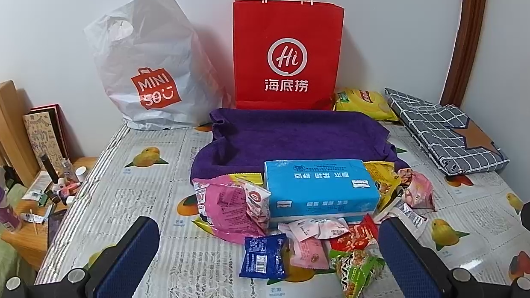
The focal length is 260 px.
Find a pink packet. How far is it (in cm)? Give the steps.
Location: (308, 255)
Edges: (290, 250), (320, 240)
Span in pixels = √((320 - 290)² + (250 - 240)²) = 32 px
Real span ≈ 3.8 cm
Distance from the camera = focal length × real span / span in pixels = 260 × 3.8 / 32 = 30.9 cm
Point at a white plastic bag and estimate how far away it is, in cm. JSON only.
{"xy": [156, 71], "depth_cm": 47.4}
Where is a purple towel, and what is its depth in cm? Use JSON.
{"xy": [246, 137], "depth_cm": 54.0}
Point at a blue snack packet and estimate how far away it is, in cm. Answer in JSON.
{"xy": [263, 262], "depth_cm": 28.5}
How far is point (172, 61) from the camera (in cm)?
46.3
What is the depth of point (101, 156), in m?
0.47
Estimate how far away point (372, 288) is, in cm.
26.3
